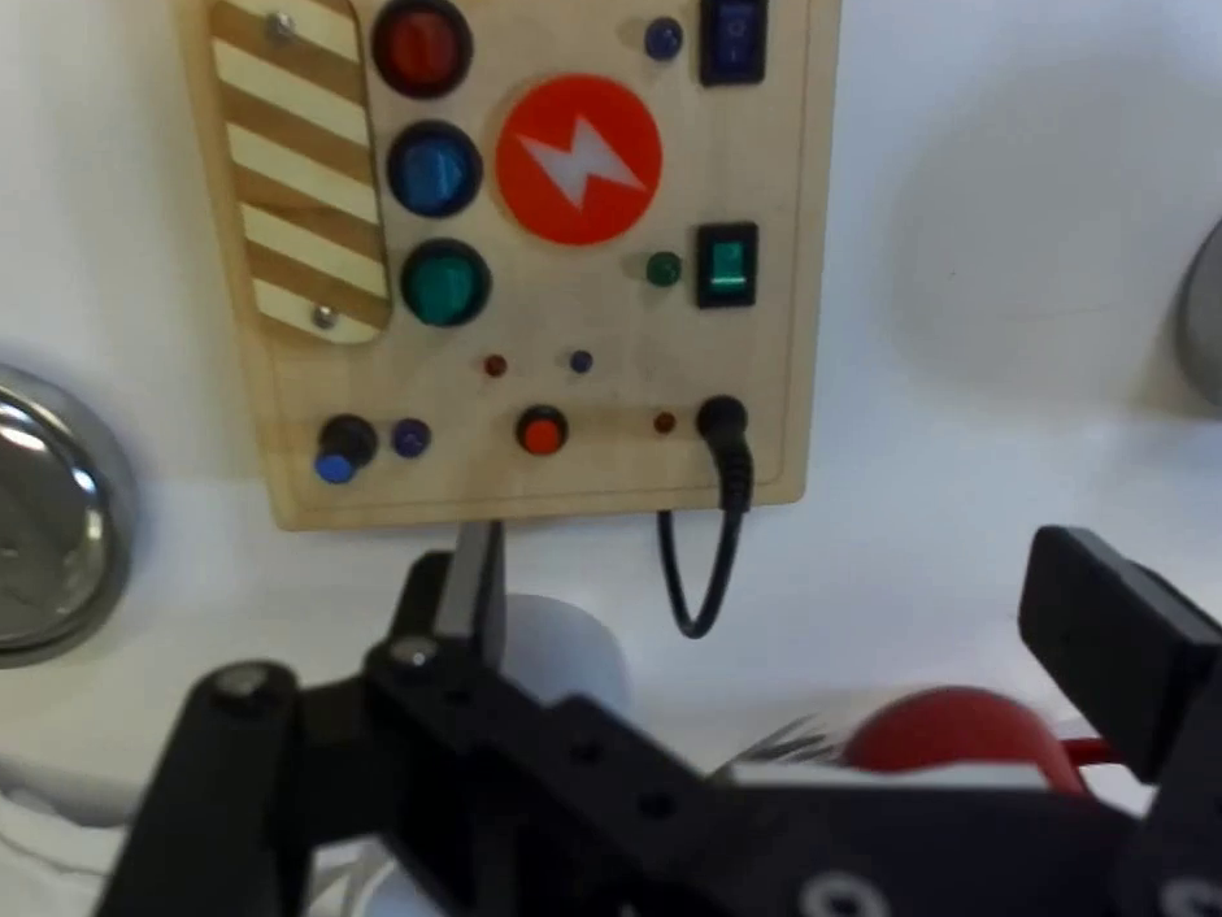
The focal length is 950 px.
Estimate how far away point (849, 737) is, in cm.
34.0
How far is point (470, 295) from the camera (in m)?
0.23
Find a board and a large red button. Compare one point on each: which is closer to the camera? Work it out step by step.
Board: pixel (581, 476), depth ≈ 26.1 cm
Large red button: pixel (422, 48), depth ≈ 21.0 cm
Comparison: 21.0 < 26.1
Closer: large red button
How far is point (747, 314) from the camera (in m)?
0.24
